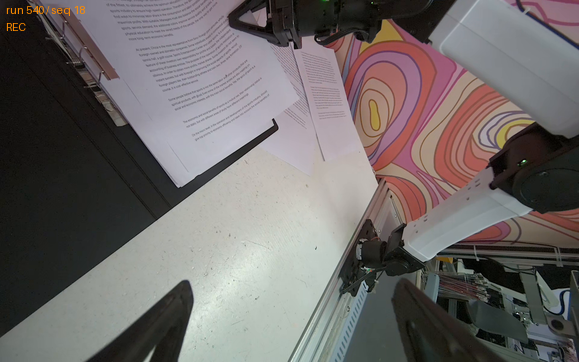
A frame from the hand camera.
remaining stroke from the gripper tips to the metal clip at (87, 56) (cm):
19.5
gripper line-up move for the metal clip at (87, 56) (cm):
22.1 left, 10.0 up
